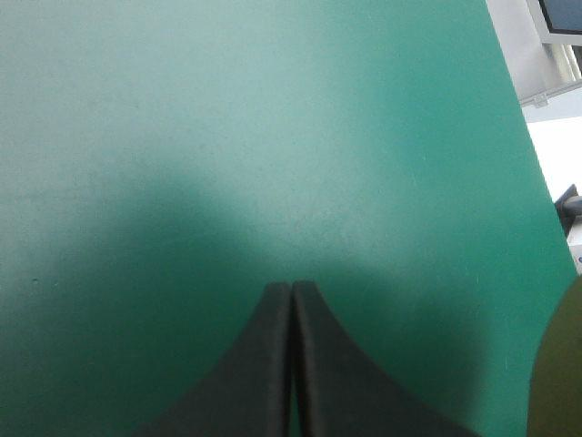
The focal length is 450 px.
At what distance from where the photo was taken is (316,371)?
0.078m

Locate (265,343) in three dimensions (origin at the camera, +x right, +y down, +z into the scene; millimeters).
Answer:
(-4, 29, 87)

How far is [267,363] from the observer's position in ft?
0.261

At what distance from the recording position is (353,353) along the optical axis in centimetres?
8.3

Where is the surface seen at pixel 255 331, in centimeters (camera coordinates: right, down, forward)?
(-0.7, 2.9, 9.5)

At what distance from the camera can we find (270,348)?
8.5 centimetres

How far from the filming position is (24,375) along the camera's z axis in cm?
22.9

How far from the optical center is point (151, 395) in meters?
0.261

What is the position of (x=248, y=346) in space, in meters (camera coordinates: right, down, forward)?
(-0.008, 0.030, 0.089)

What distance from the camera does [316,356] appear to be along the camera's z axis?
82 mm

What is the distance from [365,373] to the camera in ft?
0.251

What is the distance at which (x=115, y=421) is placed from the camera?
0.245 metres

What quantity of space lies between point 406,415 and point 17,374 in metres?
0.232

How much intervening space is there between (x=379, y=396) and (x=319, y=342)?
0.020 meters

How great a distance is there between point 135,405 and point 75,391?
1.32 inches
